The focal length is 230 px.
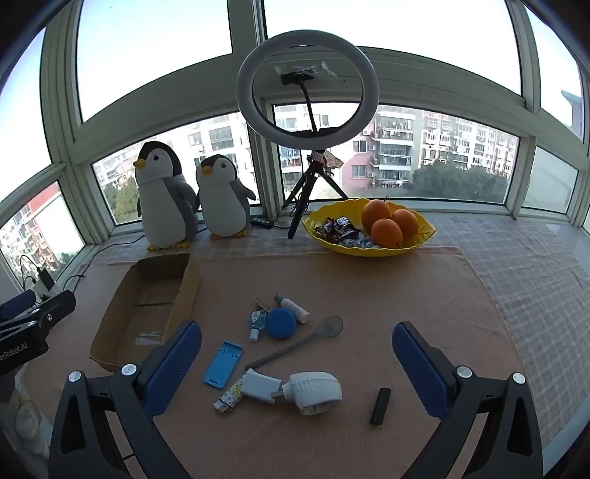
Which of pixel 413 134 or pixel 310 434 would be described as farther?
pixel 413 134

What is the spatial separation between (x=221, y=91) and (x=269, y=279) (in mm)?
436

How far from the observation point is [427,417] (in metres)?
0.207

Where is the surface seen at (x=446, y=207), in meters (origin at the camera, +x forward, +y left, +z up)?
(0.598, -0.477, 0.151)

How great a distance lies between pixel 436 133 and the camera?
0.494 meters

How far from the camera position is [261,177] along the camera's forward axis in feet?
1.803

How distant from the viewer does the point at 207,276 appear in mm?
469

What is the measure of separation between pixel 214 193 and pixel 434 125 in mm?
630

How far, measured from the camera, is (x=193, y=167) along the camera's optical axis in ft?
1.889

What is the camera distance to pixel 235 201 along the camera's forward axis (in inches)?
20.77

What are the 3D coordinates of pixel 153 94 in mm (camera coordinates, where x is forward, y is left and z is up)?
(377, 357, 403)

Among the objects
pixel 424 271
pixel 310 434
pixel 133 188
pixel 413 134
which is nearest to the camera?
pixel 310 434

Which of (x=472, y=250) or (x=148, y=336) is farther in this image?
(x=472, y=250)

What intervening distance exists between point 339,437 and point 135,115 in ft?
2.604

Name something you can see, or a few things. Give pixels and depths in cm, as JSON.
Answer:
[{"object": "white lamp", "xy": [313, 392], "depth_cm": 22.2}, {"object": "yellow bowl", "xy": [420, 241], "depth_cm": 45.9}, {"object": "blue case", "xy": [223, 364], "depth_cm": 30.5}, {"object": "cloth", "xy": [369, 287], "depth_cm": 40.4}]

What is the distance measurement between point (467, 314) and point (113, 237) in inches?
43.53

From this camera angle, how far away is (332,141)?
40.9 cm

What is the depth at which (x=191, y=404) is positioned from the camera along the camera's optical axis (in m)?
0.252
